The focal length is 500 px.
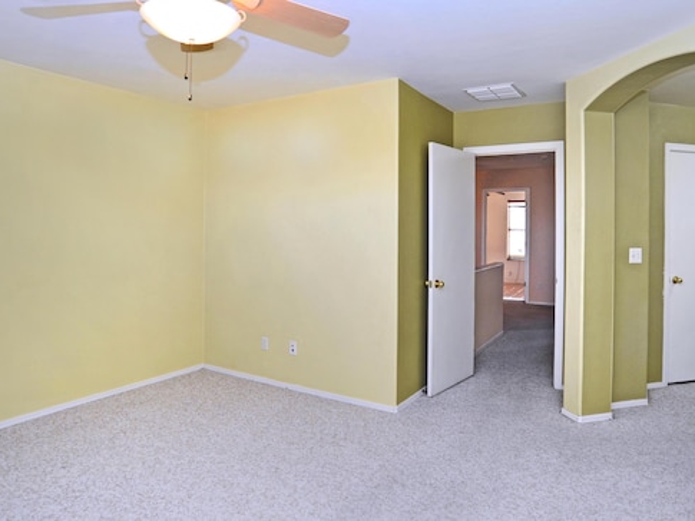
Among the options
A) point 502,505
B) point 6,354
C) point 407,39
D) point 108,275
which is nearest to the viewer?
point 502,505

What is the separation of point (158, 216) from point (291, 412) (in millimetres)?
2051

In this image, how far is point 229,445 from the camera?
3041 mm

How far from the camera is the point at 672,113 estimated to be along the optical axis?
4.18 metres

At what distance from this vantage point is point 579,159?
3.36 m

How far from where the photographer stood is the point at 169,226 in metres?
4.41

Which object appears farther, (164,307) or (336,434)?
(164,307)

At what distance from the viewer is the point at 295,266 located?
13.6 ft

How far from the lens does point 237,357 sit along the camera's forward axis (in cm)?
453

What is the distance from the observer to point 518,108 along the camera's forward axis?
4.29m

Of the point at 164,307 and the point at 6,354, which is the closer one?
the point at 6,354

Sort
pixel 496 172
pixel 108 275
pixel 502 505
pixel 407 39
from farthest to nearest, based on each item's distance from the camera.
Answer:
pixel 496 172, pixel 108 275, pixel 407 39, pixel 502 505

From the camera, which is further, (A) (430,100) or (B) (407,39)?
(A) (430,100)

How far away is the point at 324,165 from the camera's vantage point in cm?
395

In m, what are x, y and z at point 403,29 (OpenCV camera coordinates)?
(0.30, -1.25, 2.67)

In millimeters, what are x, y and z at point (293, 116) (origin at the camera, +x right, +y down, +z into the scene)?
(-451, -1190, 4102)

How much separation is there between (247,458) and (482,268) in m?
3.95

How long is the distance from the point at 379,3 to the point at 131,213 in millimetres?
2714

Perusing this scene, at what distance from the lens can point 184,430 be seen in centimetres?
329

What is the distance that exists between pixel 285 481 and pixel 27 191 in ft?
8.57

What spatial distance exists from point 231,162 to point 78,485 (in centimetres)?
286

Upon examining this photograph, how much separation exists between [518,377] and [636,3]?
10.5 feet

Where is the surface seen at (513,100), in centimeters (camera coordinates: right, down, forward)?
(139, -133, 412)
